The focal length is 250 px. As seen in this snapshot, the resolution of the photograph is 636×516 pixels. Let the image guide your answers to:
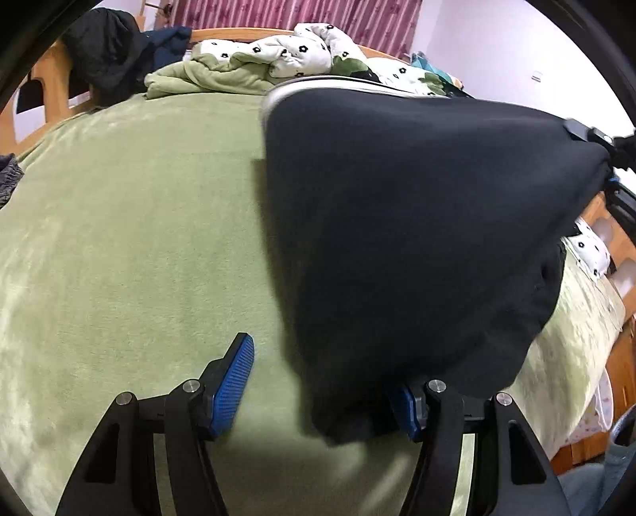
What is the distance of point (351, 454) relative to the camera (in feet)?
0.292

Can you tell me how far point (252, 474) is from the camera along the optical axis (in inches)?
2.96

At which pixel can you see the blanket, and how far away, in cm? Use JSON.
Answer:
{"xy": [119, 238], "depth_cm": 13.6}

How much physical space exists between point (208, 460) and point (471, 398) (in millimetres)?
88

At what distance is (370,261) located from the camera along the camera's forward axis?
3.28 inches

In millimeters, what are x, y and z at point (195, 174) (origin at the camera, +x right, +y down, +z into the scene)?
(-117, -101, 207)

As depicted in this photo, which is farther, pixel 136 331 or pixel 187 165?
pixel 187 165

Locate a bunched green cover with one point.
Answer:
(207, 77)

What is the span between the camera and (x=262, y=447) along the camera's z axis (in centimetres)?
8.4

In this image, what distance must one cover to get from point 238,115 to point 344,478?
49.7 cm

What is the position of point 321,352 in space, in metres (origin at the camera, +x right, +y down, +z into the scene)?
(0.003, 0.031, 0.096)

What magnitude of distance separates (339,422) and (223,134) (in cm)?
35.7

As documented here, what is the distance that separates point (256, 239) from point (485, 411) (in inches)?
6.28

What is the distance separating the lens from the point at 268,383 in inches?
4.12

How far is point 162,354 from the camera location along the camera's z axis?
0.323 feet

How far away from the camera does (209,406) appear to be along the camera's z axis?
0.067 meters

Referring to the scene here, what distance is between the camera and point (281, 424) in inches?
3.66

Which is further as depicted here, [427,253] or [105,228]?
[105,228]

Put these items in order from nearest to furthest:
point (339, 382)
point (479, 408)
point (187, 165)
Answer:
point (479, 408), point (339, 382), point (187, 165)
